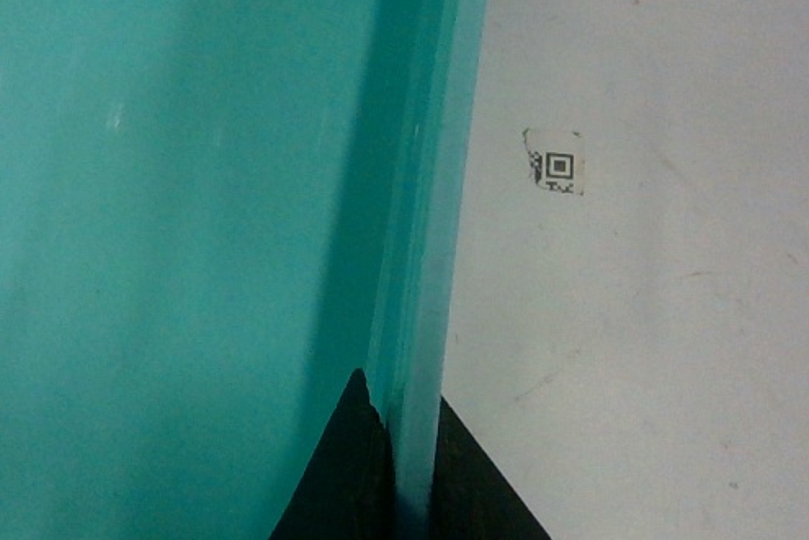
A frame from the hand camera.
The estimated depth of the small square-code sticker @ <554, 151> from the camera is 199 mm.
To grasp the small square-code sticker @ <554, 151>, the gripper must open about 16 mm.
